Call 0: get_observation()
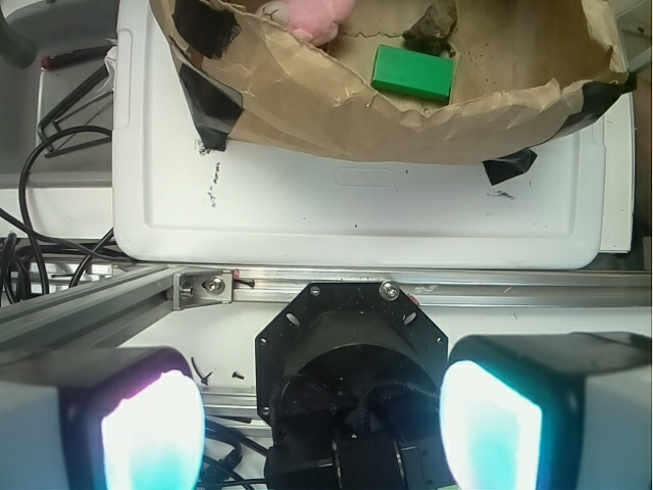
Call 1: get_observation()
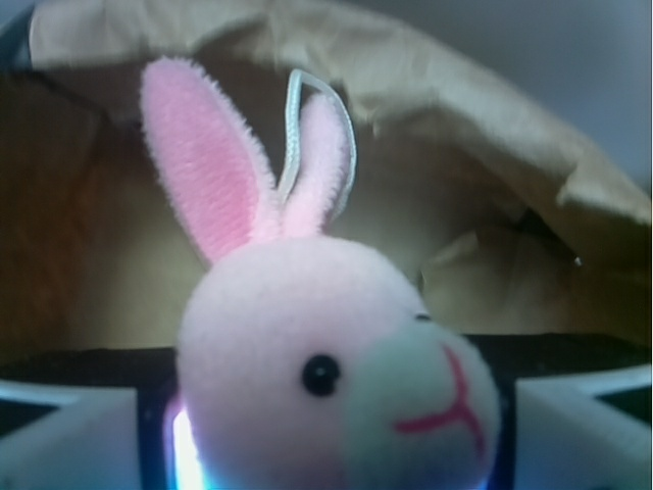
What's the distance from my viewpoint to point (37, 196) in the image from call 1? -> Around 6.3 inches
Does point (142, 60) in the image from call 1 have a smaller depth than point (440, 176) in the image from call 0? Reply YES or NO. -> YES
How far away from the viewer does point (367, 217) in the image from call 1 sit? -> Around 7.4 inches
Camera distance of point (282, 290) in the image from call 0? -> Around 10.9 inches
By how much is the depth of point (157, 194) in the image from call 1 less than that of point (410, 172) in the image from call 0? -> 2.9 inches
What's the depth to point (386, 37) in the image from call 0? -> Around 10.2 inches
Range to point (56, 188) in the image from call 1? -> Around 6.6 inches
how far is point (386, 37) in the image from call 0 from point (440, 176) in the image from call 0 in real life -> Around 4.6 inches
